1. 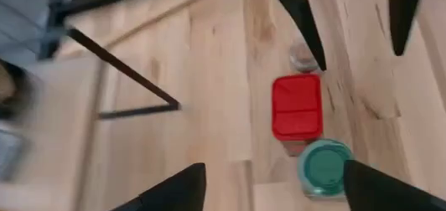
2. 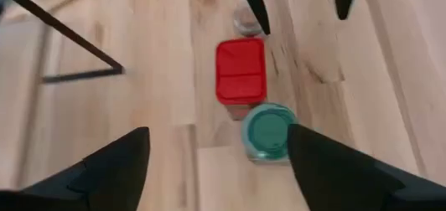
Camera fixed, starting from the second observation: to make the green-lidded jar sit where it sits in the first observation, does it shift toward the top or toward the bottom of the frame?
Toward the bottom
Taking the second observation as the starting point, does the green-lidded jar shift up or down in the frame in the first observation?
Down
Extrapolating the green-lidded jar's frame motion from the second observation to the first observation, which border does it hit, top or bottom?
Bottom
